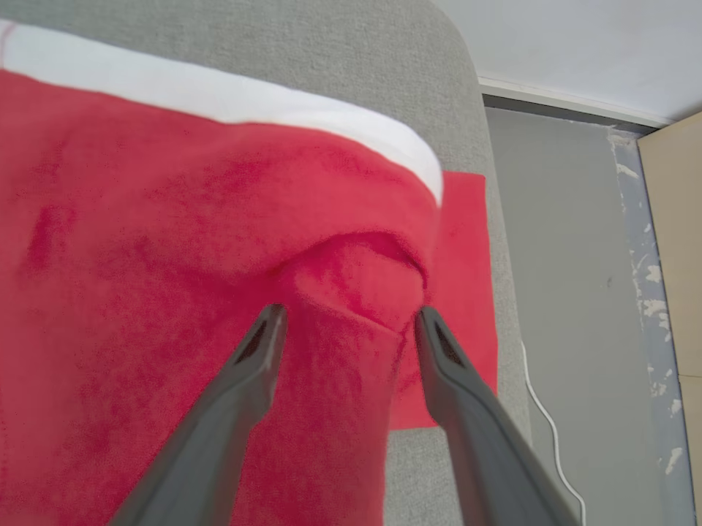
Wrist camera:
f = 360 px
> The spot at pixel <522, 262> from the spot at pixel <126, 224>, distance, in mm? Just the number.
765
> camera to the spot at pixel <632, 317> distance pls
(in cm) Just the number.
85.1
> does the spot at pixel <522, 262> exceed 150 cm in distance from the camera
no
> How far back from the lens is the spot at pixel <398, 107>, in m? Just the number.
0.257
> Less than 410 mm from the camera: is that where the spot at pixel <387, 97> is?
yes
